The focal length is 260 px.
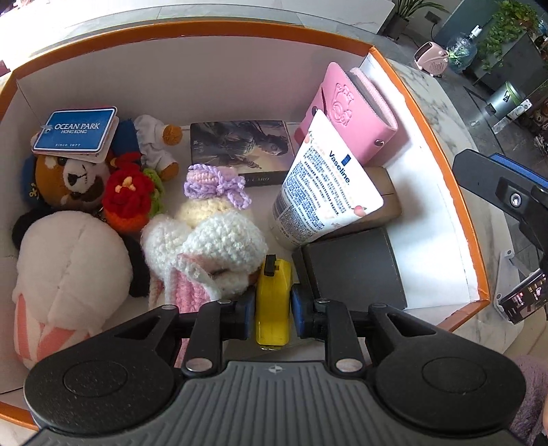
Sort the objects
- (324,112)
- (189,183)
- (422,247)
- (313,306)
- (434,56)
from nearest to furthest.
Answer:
1. (313,306)
2. (189,183)
3. (422,247)
4. (324,112)
5. (434,56)

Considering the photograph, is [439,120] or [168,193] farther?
[439,120]

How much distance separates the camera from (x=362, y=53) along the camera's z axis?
0.169 meters

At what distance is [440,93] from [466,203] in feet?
0.945

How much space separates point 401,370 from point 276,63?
20.7cm

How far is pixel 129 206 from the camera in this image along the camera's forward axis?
14.3cm

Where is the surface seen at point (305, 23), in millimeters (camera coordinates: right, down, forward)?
(176, -1171, 1098)

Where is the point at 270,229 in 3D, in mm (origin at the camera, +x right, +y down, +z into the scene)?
(-3, 0, 210)

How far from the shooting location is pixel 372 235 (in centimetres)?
19.4

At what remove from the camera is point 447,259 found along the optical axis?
0.141 meters

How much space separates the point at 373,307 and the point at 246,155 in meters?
0.155

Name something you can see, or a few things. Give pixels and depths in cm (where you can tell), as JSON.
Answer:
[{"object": "tan cardboard box", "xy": [385, 199]}, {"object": "pink snap-button card holder", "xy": [346, 117], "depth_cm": 17.2}, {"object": "dark illustrated card box", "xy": [240, 151], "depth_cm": 20.2}, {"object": "white Vaseline tube", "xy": [325, 192], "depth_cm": 13.9}, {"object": "blue Ocean Park tag", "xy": [78, 132], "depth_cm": 12.2}, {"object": "dark grey box", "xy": [354, 271], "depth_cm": 18.2}]

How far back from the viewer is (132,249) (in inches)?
6.01

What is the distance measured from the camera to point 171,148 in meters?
0.208

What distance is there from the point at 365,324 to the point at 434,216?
106mm

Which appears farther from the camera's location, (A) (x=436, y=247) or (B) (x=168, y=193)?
(B) (x=168, y=193)

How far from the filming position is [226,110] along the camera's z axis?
0.698 feet

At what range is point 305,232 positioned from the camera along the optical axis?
168mm
